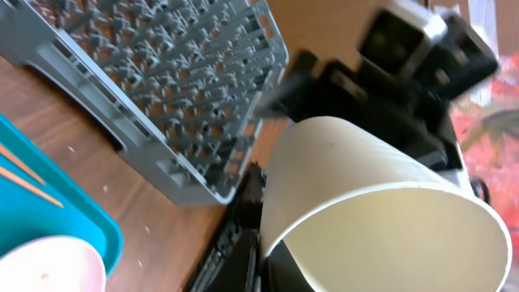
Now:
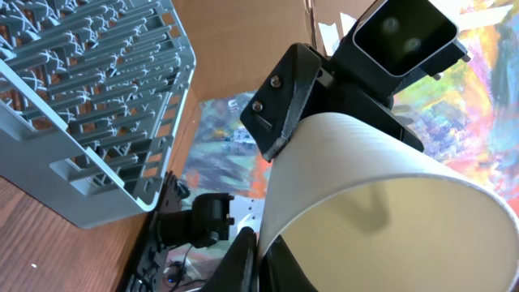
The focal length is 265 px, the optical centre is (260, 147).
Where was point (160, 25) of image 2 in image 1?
[257, 27]
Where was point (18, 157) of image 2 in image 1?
[138, 156]
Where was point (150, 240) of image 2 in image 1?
[230, 222]
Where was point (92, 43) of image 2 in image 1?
[197, 55]
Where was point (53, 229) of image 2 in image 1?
[160, 205]
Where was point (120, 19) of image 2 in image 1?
[222, 28]
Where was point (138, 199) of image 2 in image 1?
[216, 194]
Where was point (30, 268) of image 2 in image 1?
[146, 232]
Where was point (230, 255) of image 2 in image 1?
on the gripper
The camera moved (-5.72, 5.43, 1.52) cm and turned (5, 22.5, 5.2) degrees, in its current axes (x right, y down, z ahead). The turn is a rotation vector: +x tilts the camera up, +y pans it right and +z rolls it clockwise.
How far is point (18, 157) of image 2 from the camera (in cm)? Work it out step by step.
In image 1: (138, 156)
Lens distortion: small
Corrected for the turn = (138, 156) rotated by (-5, -22.5, -5.2) degrees = (-25, 207)
Parallax in y = 207 - 157 = 50 px
Pixels from centre = 207 - 147 = 60 px
Depth = (focal length × move down - pixels from centre × move ahead) / parallax = (265 × 5.43 - 60 × 1.52) / 50 = (1438.95 - 91.2) / 50 = 1347.75 / 50 = 27.0 cm
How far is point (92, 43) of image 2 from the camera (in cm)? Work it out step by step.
In image 1: (197, 55)
Lens distortion: small
Corrected for the turn = (197, 55) rotated by (-5, -22.5, -5.2) degrees = (63, 77)
Parallax in y = 77 - 43 = 34 px
Pixels from centre = 77 - 147 = -70 px
Depth = (focal length × move down - pixels from centre × move ahead) / parallax = (265 × 5.43 - (-70) × 1.52) / 34 = (1438.95 - (-106.4)) / 34 = 1545.35 / 34 = 45.5 cm
